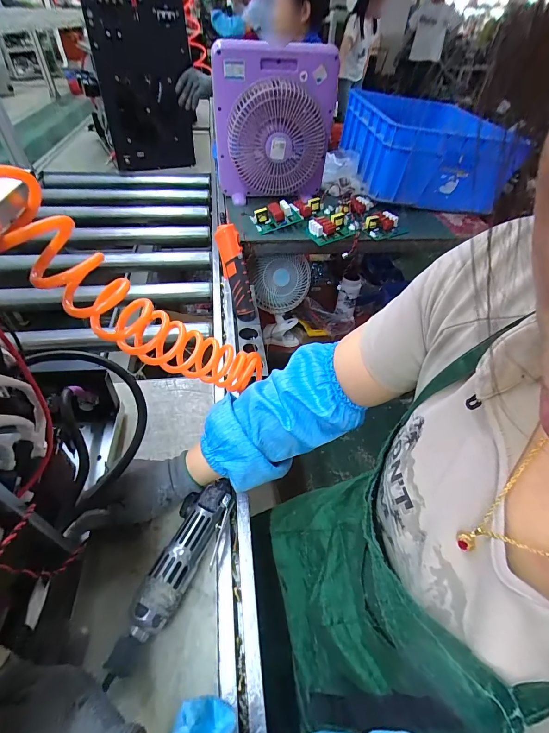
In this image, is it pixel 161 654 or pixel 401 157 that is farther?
pixel 401 157

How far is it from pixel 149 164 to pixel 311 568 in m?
1.294

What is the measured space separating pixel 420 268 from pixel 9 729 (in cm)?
170.8

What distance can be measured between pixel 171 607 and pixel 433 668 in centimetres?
23.6

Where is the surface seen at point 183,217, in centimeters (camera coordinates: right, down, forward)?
(-28.1, -45.9, 103.8)

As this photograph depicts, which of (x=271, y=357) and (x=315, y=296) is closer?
(x=271, y=357)

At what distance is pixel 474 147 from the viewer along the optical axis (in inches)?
35.68

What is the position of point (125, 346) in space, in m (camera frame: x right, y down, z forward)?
(-0.155, -0.020, 0.349)

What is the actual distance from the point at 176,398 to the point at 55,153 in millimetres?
1022

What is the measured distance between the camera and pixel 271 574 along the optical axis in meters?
0.688

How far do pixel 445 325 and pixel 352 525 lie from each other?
30.7cm

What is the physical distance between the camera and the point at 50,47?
1.708 m

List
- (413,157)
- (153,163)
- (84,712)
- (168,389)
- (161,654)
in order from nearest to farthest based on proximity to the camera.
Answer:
(84,712) < (161,654) < (168,389) < (413,157) < (153,163)

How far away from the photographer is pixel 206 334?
2.255 ft

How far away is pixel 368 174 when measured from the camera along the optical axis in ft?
3.334

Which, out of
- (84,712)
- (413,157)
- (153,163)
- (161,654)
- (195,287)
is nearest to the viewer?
(84,712)

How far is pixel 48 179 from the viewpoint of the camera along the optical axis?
1.090m

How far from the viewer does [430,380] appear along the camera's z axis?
0.267 metres

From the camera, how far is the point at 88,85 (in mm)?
1006

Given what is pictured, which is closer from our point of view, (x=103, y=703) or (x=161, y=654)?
(x=103, y=703)

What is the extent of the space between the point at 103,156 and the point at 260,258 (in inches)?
27.63

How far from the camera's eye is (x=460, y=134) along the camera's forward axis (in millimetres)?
888

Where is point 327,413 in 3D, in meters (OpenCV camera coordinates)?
(0.056, 0.050, 0.356)
